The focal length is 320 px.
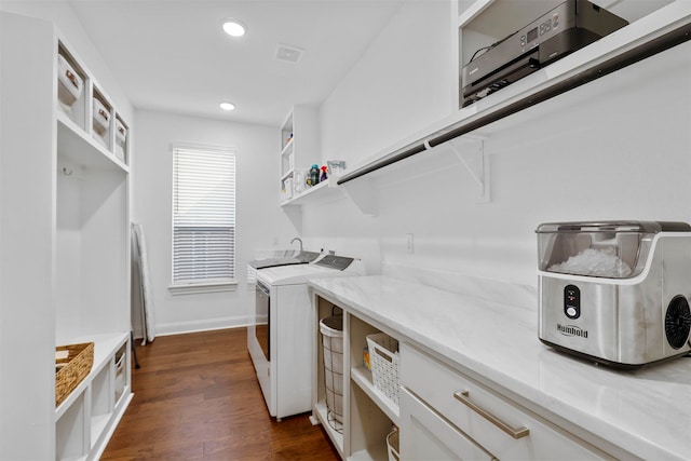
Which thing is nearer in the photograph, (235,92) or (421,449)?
(421,449)

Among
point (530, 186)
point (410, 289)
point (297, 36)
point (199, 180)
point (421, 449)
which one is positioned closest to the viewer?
point (421, 449)

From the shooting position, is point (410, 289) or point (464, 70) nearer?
point (464, 70)

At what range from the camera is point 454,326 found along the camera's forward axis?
1002mm

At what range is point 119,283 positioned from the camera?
217 cm

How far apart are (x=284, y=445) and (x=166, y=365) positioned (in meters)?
1.68

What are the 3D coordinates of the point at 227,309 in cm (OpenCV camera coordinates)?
(-150, 100, 405)

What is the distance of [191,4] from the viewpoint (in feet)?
6.72

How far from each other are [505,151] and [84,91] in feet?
6.70

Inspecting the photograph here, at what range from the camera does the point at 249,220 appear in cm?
416

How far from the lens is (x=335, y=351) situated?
172 centimetres

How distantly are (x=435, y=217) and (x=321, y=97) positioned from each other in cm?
229

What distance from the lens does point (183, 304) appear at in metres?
3.85

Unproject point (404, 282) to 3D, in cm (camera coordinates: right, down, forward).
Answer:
(35, 31, 188)

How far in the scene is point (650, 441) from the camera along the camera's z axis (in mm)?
443

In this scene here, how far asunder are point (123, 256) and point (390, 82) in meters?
2.19

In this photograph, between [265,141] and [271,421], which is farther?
[265,141]

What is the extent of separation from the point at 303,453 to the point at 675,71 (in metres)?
2.14

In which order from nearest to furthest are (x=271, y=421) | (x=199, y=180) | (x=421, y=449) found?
(x=421, y=449) → (x=271, y=421) → (x=199, y=180)

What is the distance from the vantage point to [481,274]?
1432mm

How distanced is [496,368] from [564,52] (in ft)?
2.50

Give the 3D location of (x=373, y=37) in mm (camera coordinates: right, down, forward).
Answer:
(207, -1455, 2408)

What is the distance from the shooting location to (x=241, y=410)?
7.03 ft
